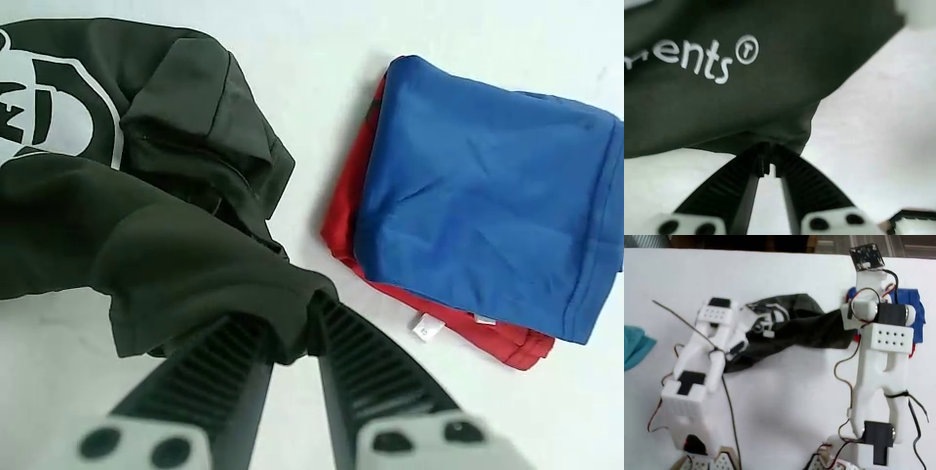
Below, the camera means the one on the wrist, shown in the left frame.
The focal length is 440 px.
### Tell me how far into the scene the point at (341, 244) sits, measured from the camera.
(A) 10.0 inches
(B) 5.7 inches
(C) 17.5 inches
(A)

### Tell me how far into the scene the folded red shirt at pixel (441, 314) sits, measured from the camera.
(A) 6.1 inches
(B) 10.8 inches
(B)

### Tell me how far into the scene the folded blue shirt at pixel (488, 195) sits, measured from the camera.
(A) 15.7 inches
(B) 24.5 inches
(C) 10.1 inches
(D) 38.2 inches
(C)

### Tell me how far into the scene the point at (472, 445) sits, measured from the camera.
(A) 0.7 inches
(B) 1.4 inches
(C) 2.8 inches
(C)

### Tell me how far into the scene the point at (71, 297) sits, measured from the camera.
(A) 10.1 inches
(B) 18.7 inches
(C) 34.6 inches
(A)

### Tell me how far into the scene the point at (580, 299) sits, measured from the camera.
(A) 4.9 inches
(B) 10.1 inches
(B)

